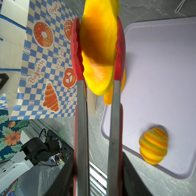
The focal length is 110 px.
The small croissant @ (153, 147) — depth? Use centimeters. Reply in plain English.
The depth of the small croissant @ (153, 147) is 27.7 centimeters.
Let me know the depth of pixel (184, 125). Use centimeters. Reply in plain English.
The camera is separated from pixel (184, 125) by 28.1 centimeters.
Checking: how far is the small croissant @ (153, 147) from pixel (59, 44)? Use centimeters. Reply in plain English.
Measured in 3D, the distance from the small croissant @ (153, 147) to pixel (59, 44) is 33.2 centimeters.
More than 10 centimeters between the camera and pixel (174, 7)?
yes
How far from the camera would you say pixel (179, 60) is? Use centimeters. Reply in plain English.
Relative to the camera, pixel (179, 60) sits at a depth of 29.1 centimeters.
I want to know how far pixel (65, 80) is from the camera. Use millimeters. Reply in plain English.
Along the camera's viewing axis, pixel (65, 80) is 292 millimeters out.
